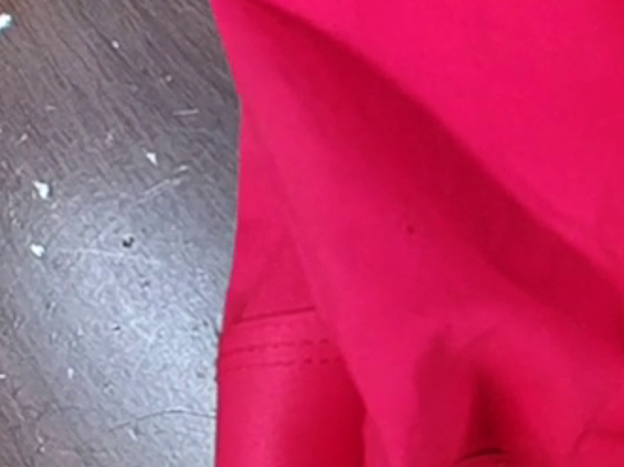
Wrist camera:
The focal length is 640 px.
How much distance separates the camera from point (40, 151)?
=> Its depth is about 124 millimeters.
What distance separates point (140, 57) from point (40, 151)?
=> Just about 29 millimeters.
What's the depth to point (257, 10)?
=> Roughly 111 millimeters.
